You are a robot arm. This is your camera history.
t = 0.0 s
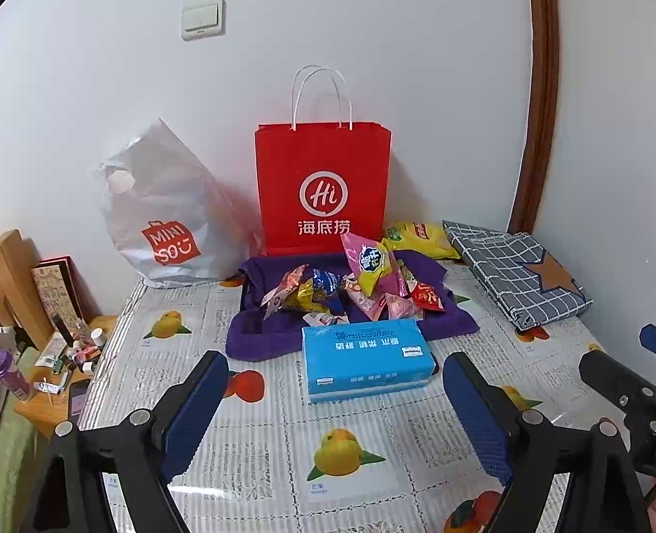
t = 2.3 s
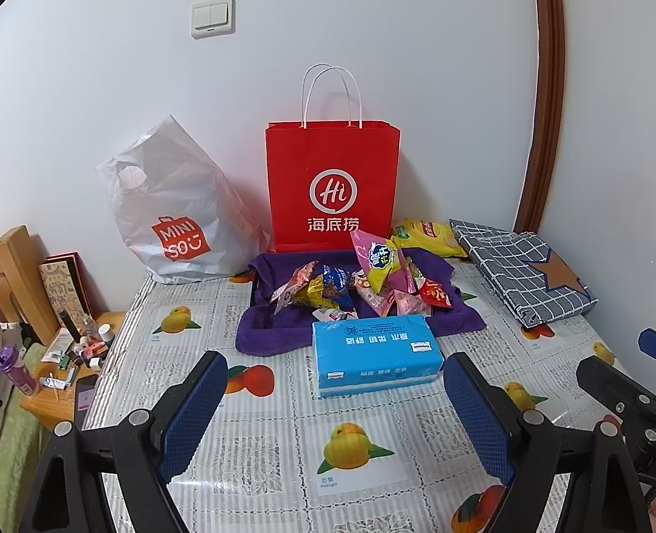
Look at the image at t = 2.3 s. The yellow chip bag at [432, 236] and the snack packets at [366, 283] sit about 24cm from each other.
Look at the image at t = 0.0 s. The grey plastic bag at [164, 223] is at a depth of 45cm.
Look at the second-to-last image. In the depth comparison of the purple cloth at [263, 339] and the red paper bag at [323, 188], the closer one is the purple cloth.
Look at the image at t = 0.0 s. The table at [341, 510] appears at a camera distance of 23cm.
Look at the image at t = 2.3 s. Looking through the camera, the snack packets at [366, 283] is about 49cm away.
